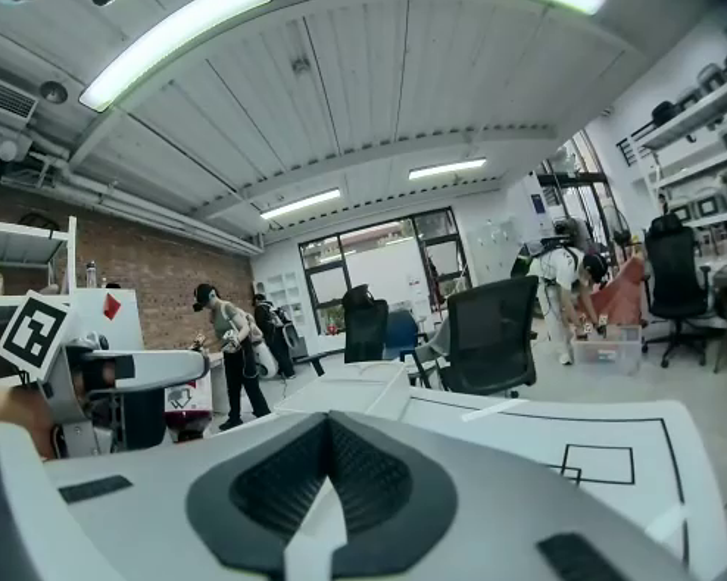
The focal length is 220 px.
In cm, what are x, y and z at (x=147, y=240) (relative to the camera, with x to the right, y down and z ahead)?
(-257.1, -65.7, 191.6)

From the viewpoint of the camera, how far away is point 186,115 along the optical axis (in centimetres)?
126.4

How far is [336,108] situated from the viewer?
73.37 inches

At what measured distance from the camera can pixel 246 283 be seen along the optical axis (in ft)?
13.46

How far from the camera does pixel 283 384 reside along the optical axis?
3226mm

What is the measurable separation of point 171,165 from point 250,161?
0.92 meters

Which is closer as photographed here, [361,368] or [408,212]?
[361,368]

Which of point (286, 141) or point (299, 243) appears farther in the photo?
point (299, 243)

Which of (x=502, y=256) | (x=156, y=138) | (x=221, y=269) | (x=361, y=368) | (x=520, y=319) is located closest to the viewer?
(x=361, y=368)

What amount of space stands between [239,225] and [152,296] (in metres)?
2.19

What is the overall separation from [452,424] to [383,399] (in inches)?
5.42

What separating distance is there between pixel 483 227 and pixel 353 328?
12.302 feet

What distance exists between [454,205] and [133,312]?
512.5 cm

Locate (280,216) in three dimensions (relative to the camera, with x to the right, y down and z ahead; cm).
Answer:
(-151.1, -139.1, 383.5)

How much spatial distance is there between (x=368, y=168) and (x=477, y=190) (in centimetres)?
252.1

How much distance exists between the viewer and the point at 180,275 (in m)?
2.39

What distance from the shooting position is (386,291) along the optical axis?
13.935 feet

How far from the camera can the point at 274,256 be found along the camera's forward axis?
426.5cm

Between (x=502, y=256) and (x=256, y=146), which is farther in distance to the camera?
(x=502, y=256)

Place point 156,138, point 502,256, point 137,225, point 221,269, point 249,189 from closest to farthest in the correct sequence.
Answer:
point 156,138, point 137,225, point 249,189, point 221,269, point 502,256

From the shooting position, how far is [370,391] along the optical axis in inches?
15.92

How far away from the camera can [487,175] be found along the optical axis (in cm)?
404.6

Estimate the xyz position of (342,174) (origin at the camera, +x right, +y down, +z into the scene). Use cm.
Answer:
(-28.1, -175.0, 313.4)
